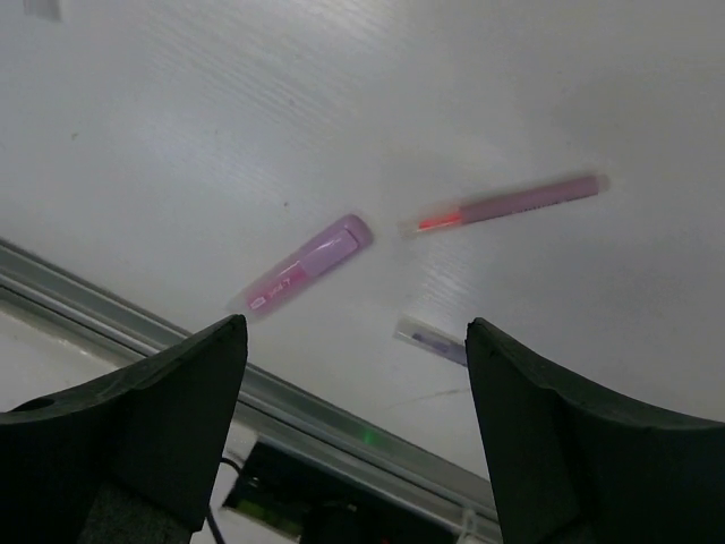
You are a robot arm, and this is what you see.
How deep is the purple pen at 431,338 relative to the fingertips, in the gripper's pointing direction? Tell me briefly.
82 mm along the approach axis.
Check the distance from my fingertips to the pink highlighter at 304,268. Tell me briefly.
That's about 148 mm.
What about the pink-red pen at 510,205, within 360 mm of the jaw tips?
yep
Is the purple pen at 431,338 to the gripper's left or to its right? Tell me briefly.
From what I can see, right.
